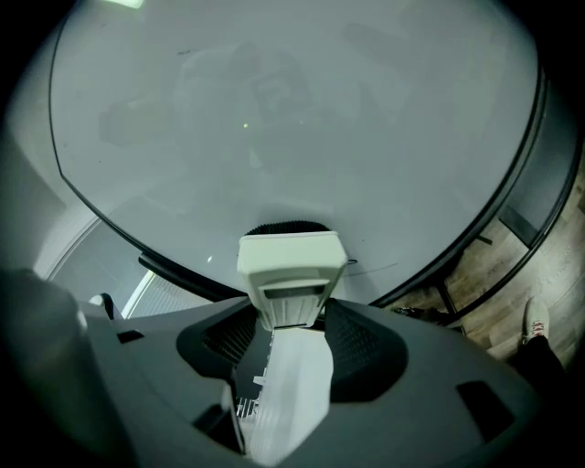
Is the point at (355, 311) more remote from the camera than the point at (234, 283)? True or false?

False.

Is the point at (185, 259) more remote from the camera than the point at (258, 239)? True or false?

True.

distance from camera to the point at (284, 239)? A rough figure will do. Tell me briefly.

6 cm, roughly.

How far from the camera would you say the point at (260, 269) is? A rough figure will do. Tell me briefly.

Close to 6 cm.

depth of the point at (244, 244)
A rough figure will do. Tell me briefly.

6 cm, roughly.

Using depth, how far is the point at (284, 239) from the point at (355, 311)? A rough figure will do. Tell me briefly.

5 cm

